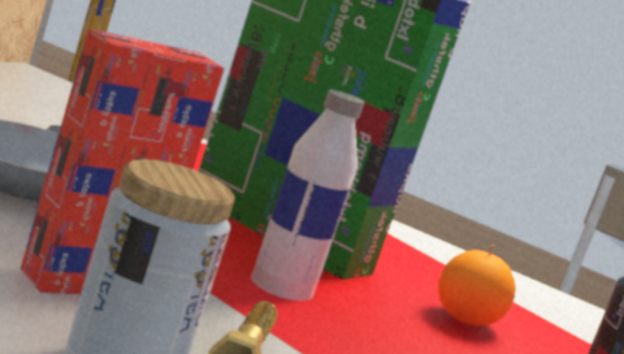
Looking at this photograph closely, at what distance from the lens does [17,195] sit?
92.9 cm

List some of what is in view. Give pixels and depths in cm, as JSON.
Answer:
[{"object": "box", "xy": [320, 48], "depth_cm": 101.3}, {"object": "bolt", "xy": [246, 336], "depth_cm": 72.5}]

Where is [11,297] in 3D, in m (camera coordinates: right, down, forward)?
(-0.198, 0.079, 0.747)

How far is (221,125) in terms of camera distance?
3.541 ft

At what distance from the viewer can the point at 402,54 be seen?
963mm

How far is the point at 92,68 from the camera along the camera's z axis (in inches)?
29.29

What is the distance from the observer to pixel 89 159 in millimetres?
750

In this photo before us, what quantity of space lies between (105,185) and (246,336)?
14.3cm

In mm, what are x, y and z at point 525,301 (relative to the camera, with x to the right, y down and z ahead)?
(219, 127, 1127)

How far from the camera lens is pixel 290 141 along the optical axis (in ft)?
3.39

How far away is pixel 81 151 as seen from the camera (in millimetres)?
745

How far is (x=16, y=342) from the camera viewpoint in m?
0.69
